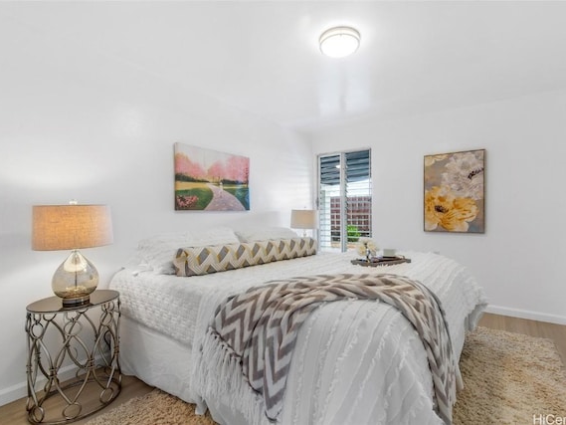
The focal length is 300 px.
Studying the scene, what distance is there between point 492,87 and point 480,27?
48.8 inches

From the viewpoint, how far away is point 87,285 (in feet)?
6.54

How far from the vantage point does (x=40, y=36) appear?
2179 mm

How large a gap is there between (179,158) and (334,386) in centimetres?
252

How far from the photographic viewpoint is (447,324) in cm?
150

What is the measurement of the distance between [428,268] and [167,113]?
266cm

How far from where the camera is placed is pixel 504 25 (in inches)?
77.8

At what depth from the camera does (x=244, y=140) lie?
376 centimetres

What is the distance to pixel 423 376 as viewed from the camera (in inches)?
46.0

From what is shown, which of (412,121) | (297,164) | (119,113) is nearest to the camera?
(119,113)

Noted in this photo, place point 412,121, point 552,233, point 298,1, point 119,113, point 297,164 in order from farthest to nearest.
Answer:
point 297,164
point 412,121
point 552,233
point 119,113
point 298,1

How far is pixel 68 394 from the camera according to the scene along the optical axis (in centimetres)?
208

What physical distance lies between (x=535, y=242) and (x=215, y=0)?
378 cm

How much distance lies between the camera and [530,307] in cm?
317

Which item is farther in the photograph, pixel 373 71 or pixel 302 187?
pixel 302 187

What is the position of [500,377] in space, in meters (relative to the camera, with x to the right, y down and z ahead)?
(1.54, 1.16, 2.04)

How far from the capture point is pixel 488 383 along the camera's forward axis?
6.48ft

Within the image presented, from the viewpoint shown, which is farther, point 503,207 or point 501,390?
point 503,207

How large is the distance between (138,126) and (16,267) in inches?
54.4

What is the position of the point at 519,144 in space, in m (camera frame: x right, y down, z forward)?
(2.64, -0.75, 3.22)

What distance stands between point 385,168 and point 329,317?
333cm

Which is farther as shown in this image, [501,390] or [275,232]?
[275,232]

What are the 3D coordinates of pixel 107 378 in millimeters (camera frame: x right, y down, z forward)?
(-1273, 1213, 2251)
